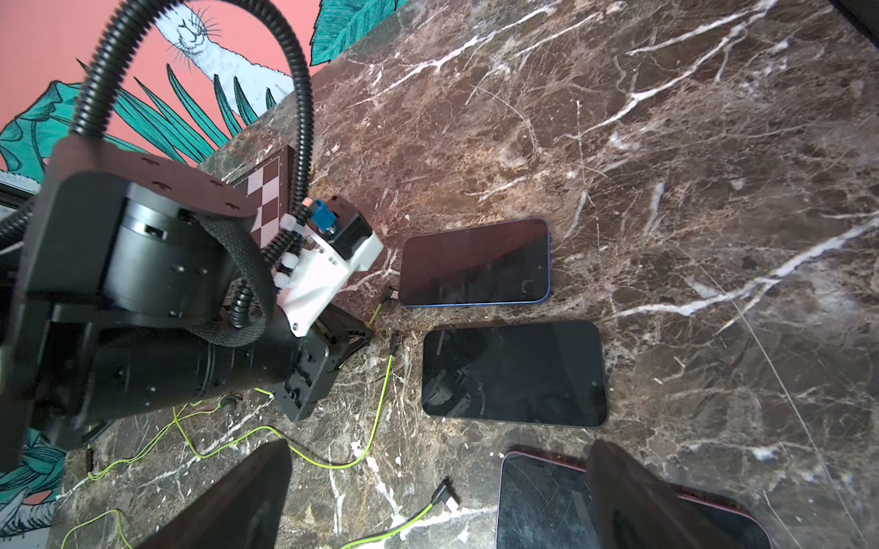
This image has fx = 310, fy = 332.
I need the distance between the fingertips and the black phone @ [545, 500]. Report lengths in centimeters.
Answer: 17.1
